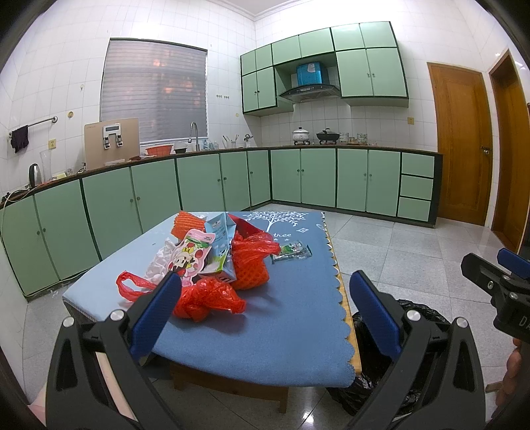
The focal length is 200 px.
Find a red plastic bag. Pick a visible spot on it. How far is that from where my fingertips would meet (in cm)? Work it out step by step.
Where the fingertips would meet: at (266, 270), depth ≈ 13.1 cm
Red plastic bag: at (249, 251), depth ≈ 28.1 cm
Forward = object depth - fingertip depth = 28.1 - 13.1 = 15.0 cm
Right of the fingertips ≈ -2.4 cm
Down from the fingertips ≈ 1.3 cm
Total distance = sqrt(forward^2 + right^2 + down^2) = sqrt(15.0^2 + (-2.4)^2 + 1.3^2) = 15.2 cm
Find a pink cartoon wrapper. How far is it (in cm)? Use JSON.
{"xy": [186, 262], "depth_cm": 30.5}
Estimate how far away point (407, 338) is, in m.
0.050
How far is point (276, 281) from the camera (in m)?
0.335
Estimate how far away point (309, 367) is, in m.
0.174
